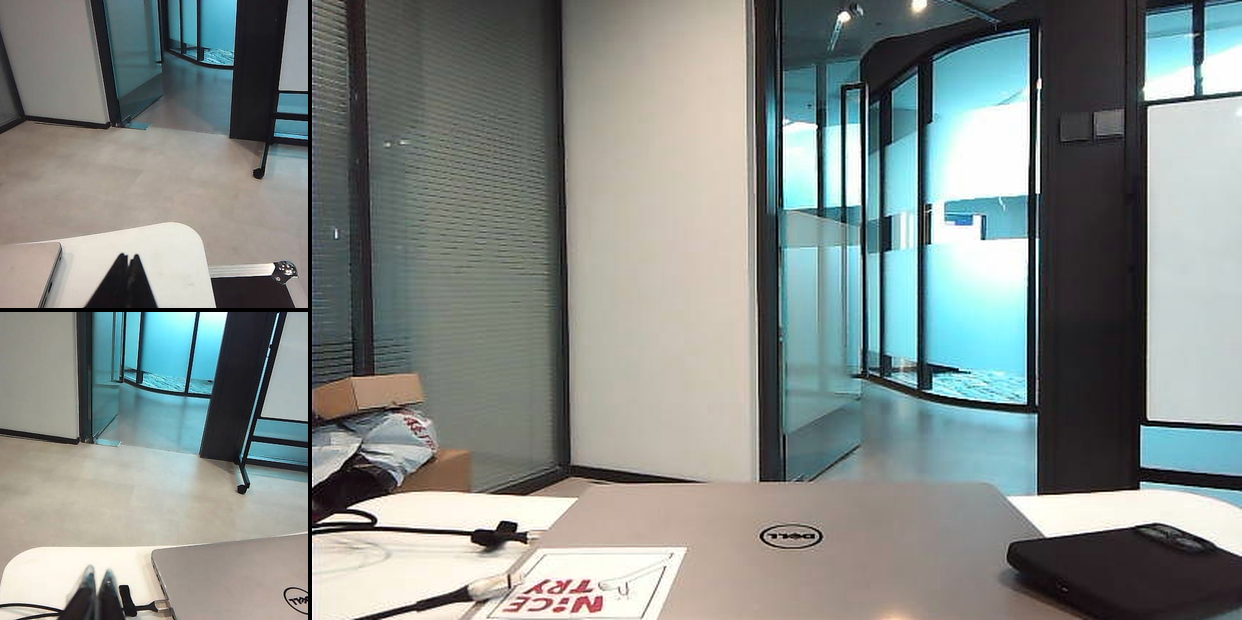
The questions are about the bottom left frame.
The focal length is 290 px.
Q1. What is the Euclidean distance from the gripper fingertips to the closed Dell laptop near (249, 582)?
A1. 35.2 cm

